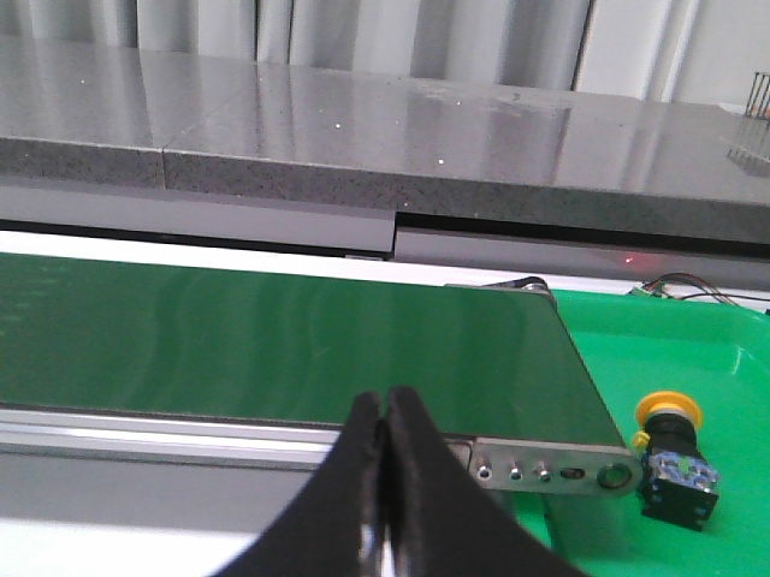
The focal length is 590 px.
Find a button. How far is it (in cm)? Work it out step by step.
Position in the image: (673, 452)
Opposite edges: (670, 392), (683, 526)
Size in pixels = √((683 − 670)² + (526 − 392)²) = 135 px
True size ≈ 8.2 cm
Distance = focal length × true size ÷ size in pixels = 590 × 8.2 ÷ 135 = 35.8 cm
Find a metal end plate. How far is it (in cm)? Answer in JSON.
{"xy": [554, 473], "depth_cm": 28.0}
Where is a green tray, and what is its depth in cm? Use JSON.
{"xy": [722, 360], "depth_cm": 48.8}
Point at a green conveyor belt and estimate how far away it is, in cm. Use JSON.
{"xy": [241, 337], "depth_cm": 33.8}
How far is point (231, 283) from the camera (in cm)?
39.0
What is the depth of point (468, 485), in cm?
7.9
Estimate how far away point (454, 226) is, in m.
0.608
